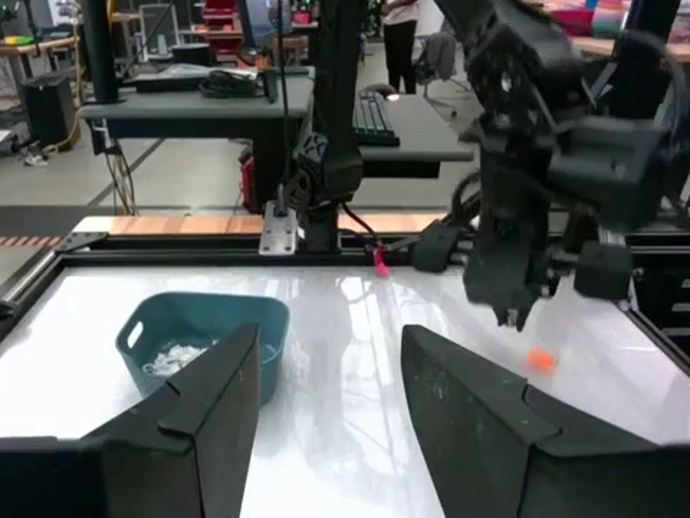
**How far from the camera would you say the blue-grey bin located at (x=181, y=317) is in cm? Number only.**
48.8

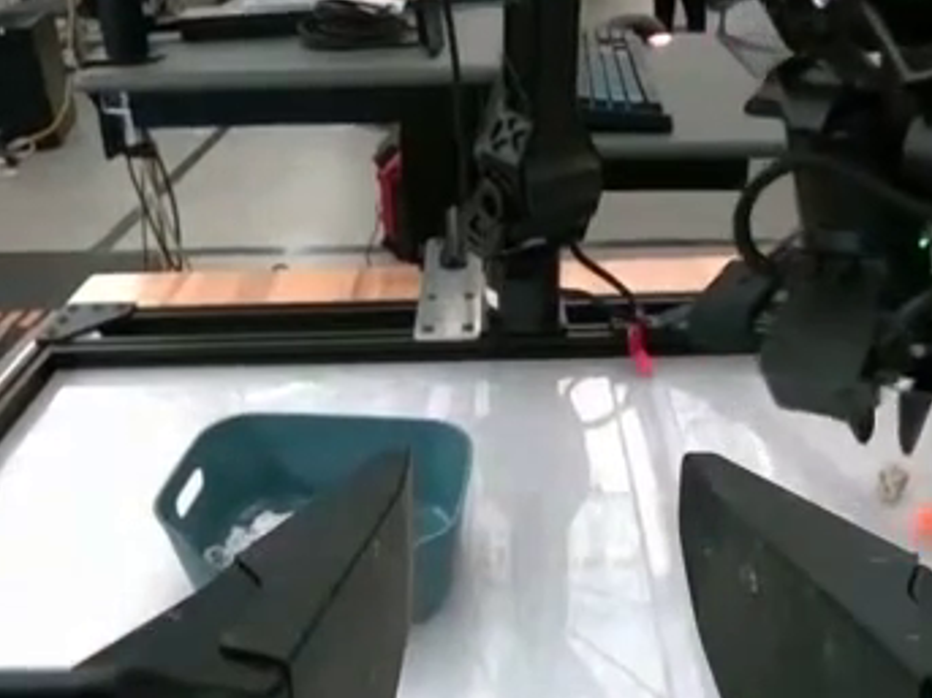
**How far from the camera would you say the blue-grey bin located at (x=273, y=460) is in cm? Number only.**
50.0

